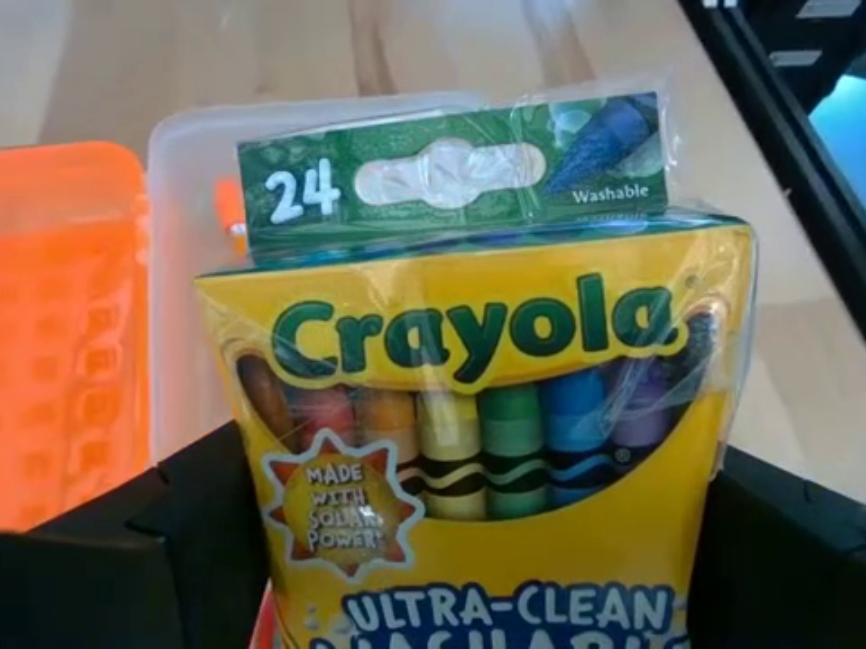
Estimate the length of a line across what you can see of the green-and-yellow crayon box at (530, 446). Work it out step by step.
True size ≈ 6.0 cm
Endpoints: (254, 479), (725, 424)
Size in the image = sqrt((725 - 254)^2 + (479 - 424)^2) = 474 px
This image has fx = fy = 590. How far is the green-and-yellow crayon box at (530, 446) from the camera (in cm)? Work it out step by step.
Depth = focal length * true size / size in the image = 590 * 6.0 / 474 = 7.5 cm
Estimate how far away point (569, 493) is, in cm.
7.1
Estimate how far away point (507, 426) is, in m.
0.070
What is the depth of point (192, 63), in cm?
28.4
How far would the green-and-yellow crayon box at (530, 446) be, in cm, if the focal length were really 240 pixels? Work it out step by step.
Depth = focal length * true size / size in the image = 240 * 6.0 / 474 = 3.0 cm
